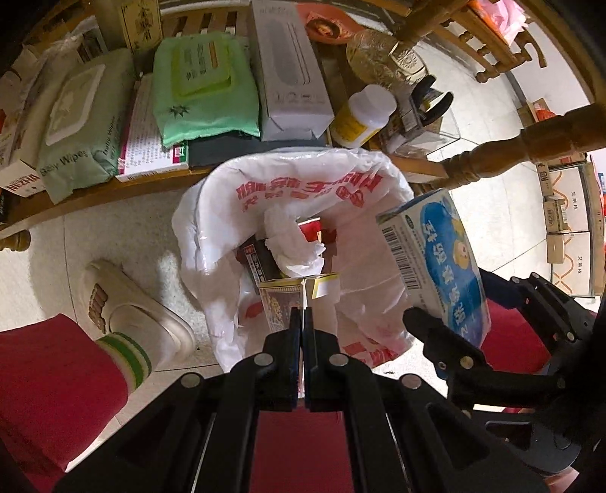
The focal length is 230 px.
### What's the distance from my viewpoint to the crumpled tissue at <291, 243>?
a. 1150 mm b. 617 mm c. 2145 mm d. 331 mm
d. 331 mm

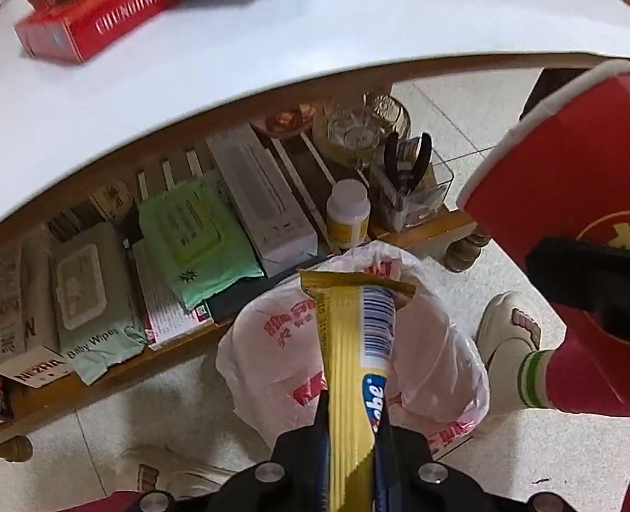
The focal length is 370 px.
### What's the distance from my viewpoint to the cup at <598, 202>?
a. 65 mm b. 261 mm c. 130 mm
a. 65 mm

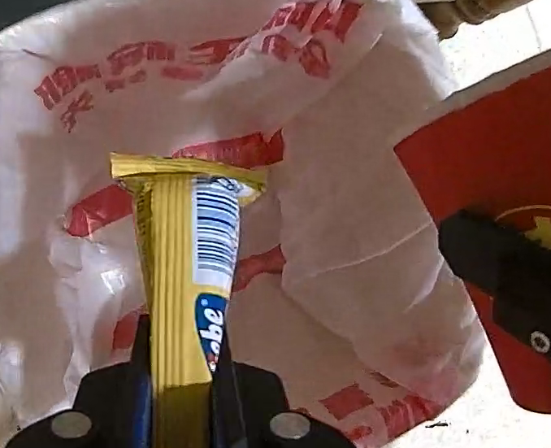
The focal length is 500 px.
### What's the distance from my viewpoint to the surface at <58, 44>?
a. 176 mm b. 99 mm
a. 176 mm

